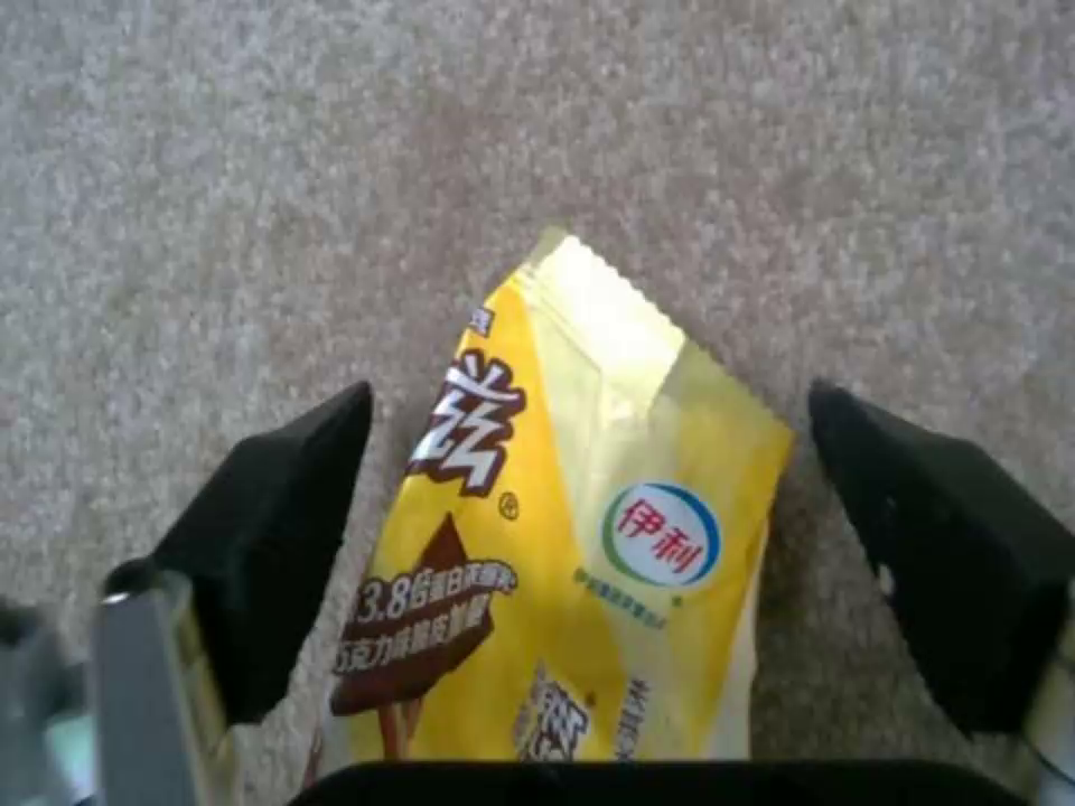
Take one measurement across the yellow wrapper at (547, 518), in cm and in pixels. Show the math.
Actual size ≈ 6.7 cm
Edges: (396, 499), (764, 547)
Apparent size = √((764 − 396)² + (547 − 499)²) = 371 px
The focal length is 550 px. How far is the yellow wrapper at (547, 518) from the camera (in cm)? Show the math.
Distance = focal length × actual size ÷ apparent size = 550 × 6.7 ÷ 371 = 9.9 cm
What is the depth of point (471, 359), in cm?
10.2
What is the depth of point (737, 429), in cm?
9.6
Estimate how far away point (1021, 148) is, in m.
0.119
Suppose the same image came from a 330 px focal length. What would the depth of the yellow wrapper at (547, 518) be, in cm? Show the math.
Distance = focal length × actual size ÷ apparent size = 330 × 6.7 ÷ 371 = 6.0 cm
